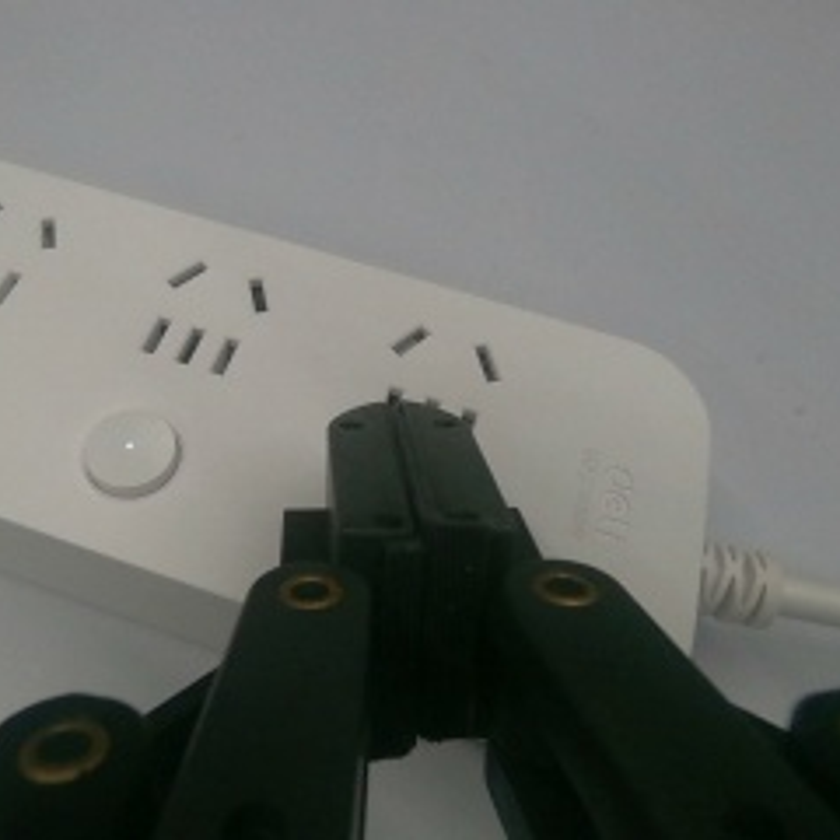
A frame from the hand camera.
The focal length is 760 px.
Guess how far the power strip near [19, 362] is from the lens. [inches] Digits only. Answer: 5.0
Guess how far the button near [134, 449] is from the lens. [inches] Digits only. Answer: 4.6
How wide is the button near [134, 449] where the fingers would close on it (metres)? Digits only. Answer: 0.014
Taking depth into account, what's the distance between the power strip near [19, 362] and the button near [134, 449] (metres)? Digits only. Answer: 0.027
